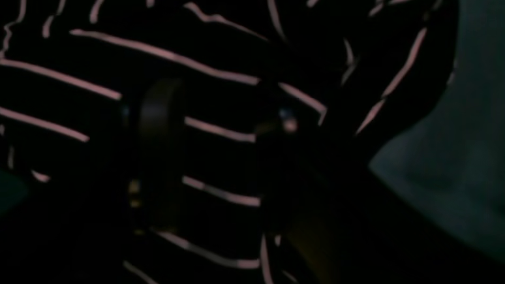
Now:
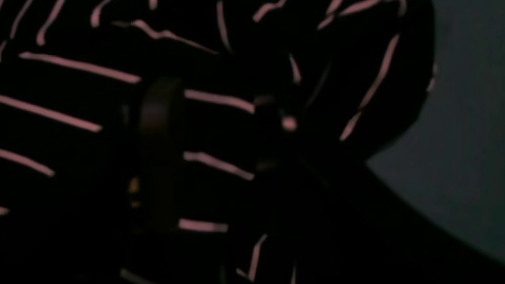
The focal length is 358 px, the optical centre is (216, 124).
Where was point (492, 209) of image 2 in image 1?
[426, 178]
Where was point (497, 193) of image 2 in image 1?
[432, 164]
